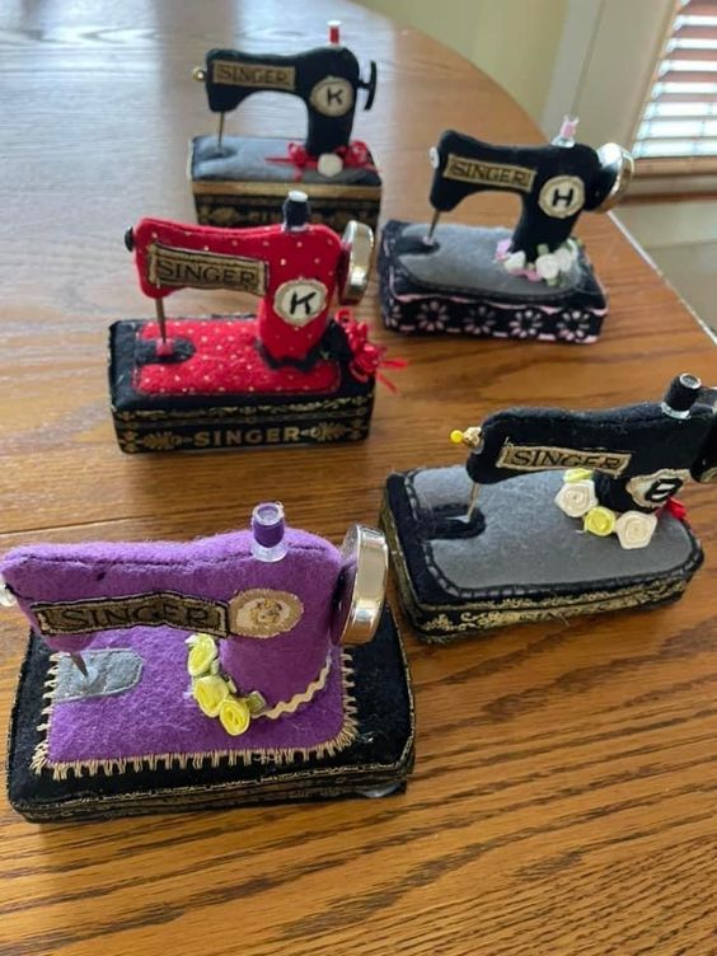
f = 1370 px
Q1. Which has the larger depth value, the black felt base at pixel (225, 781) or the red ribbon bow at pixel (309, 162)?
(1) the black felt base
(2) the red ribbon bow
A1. (2)

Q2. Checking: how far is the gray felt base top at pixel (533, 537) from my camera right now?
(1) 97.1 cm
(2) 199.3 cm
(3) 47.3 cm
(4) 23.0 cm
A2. (3)

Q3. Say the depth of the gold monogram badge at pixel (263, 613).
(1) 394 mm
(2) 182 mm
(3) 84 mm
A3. (1)

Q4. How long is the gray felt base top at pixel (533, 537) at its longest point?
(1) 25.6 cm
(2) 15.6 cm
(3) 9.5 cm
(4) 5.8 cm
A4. (3)

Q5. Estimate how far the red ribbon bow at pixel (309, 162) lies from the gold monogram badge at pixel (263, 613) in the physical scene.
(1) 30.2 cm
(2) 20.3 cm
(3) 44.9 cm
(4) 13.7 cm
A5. (1)

